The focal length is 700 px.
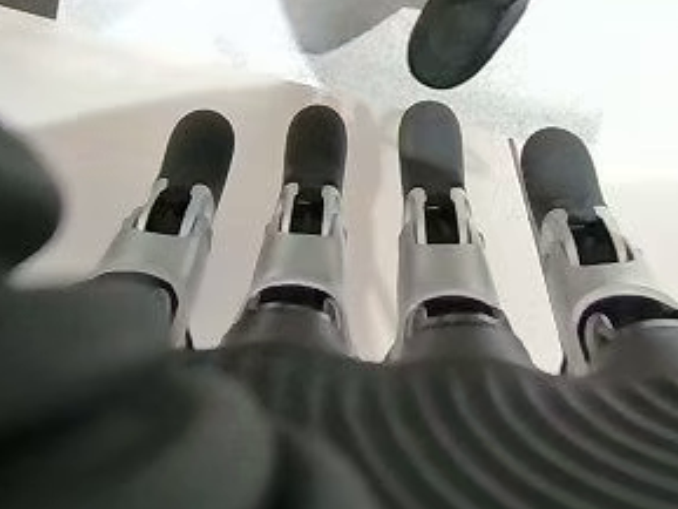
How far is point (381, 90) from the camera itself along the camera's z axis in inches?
21.88

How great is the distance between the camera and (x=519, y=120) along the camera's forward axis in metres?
0.57

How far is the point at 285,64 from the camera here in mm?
562

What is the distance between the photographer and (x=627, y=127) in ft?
1.84

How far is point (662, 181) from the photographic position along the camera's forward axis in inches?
22.23
